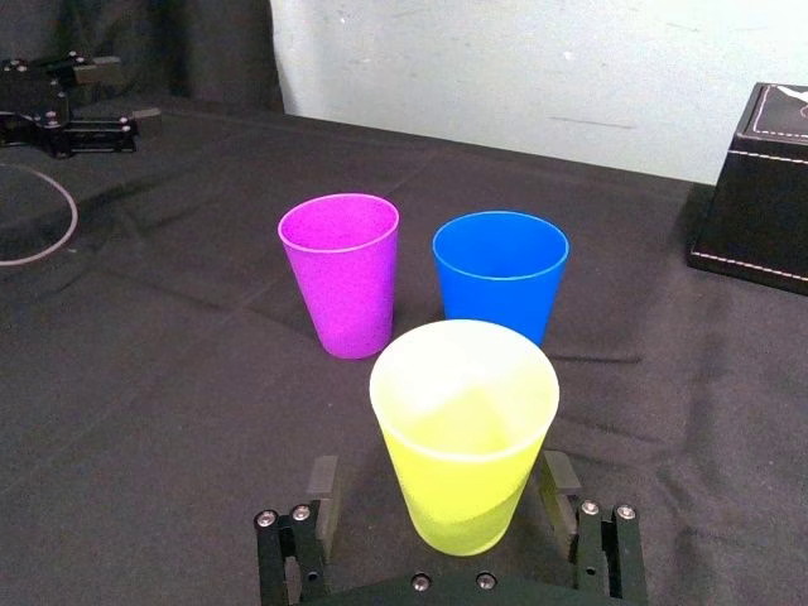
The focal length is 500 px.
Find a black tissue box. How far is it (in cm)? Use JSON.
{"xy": [758, 190], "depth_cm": 30.4}
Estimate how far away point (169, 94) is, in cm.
84.4
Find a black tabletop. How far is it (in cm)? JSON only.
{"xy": [163, 354], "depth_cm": 31.0}
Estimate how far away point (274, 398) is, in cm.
27.7
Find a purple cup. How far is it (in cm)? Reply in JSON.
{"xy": [341, 272], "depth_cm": 24.7}
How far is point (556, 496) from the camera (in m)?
0.158
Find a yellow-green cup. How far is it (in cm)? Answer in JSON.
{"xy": [463, 429], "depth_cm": 20.9}
